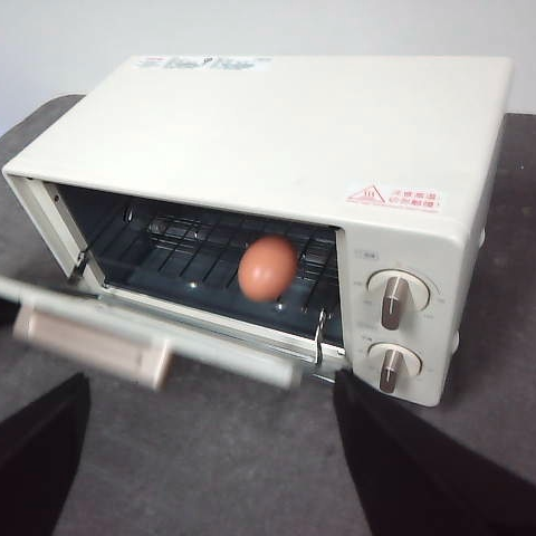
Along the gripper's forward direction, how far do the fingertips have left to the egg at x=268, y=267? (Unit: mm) 259 mm forward.
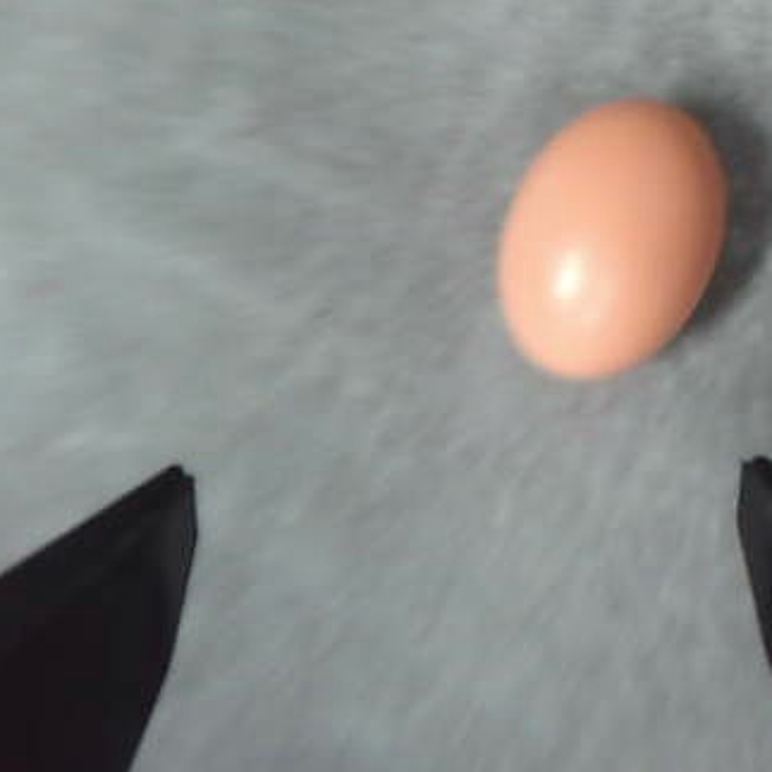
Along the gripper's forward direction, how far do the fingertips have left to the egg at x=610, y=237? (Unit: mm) 90 mm forward.
